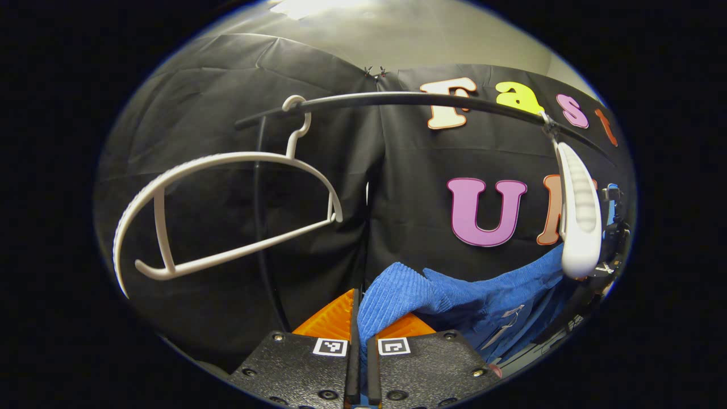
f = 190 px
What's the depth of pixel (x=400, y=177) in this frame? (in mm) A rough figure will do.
Maybe 780 mm.

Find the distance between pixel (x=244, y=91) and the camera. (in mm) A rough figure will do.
Estimated at 321 mm.

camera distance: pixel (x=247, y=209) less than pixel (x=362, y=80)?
yes

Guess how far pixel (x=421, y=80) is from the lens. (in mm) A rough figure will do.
I'd estimate 677 mm.

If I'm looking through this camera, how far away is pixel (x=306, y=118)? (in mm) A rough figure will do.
191 mm from the camera.

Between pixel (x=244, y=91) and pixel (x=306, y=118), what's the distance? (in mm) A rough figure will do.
~379 mm

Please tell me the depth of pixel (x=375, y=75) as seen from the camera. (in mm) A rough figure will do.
842 mm from the camera.

